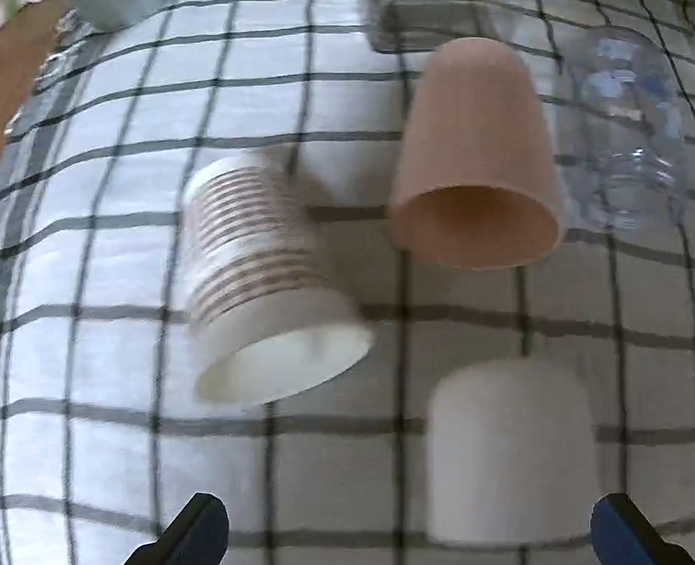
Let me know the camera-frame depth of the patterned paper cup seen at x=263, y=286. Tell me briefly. Depth: 6 inches.
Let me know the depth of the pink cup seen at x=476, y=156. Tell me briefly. Depth: 6 inches.
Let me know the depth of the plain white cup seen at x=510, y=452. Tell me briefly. Depth: 5 inches.
